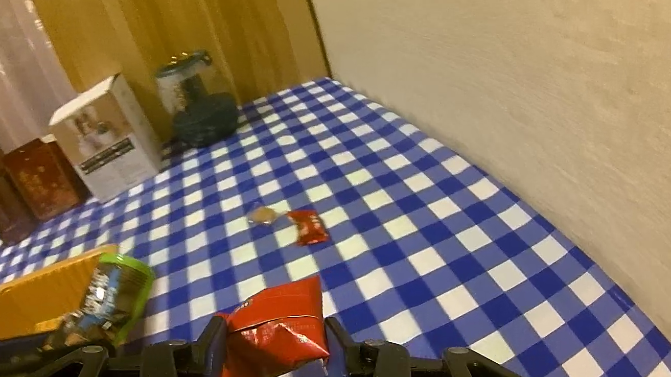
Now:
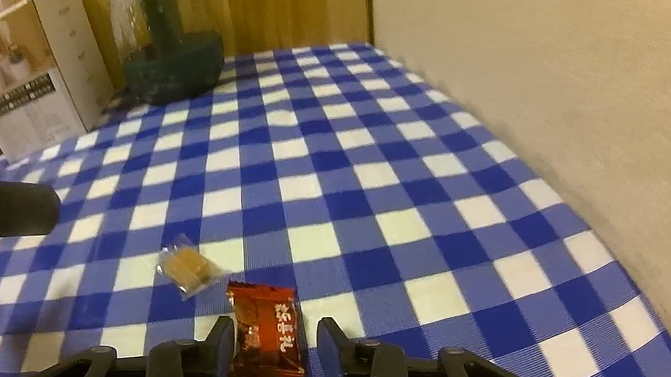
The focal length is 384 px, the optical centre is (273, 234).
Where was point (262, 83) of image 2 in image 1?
[267, 121]
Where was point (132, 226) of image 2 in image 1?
[224, 209]
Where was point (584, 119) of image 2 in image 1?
[441, 101]
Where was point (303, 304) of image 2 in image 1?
[320, 215]
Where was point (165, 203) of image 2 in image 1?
[238, 195]
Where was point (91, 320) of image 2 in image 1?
[222, 249]
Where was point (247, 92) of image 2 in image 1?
[259, 129]
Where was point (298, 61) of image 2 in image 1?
[285, 100]
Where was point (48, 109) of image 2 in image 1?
[130, 161]
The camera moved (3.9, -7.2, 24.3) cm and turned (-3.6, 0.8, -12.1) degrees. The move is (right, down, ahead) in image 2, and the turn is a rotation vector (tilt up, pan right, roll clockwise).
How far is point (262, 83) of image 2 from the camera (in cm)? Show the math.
In image 1: (267, 121)
Lens distortion: too large to triangulate
Depth ≈ 41.7 cm
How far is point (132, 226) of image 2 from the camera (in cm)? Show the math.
In image 1: (224, 209)
Lens distortion: too large to triangulate
Depth ≈ 25.7 cm
